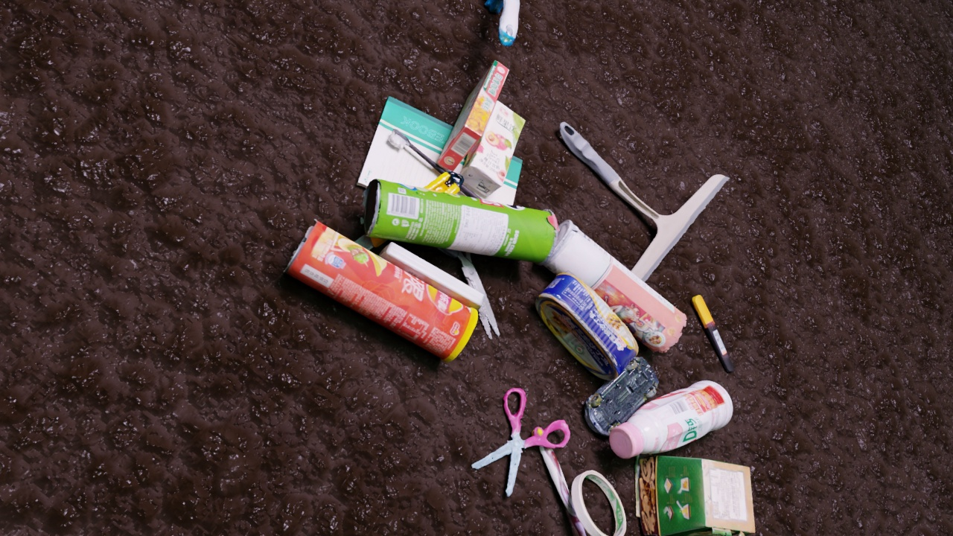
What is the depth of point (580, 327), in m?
0.862
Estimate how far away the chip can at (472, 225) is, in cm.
82.4
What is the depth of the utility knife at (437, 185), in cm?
84.1
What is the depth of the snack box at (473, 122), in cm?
90.3
